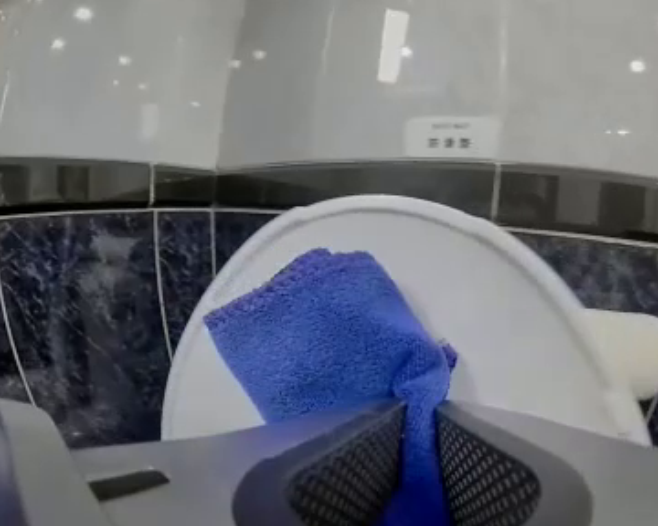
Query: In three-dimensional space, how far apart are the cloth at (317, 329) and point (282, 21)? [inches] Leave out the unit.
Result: 19.4
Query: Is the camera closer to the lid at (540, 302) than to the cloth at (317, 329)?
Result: Yes
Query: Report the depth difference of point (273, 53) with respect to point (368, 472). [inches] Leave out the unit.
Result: 12.1
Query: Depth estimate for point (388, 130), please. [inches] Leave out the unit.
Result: 11.6
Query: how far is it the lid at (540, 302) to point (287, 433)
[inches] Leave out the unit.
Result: 3.7
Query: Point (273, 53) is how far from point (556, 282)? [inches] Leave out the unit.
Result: 19.3
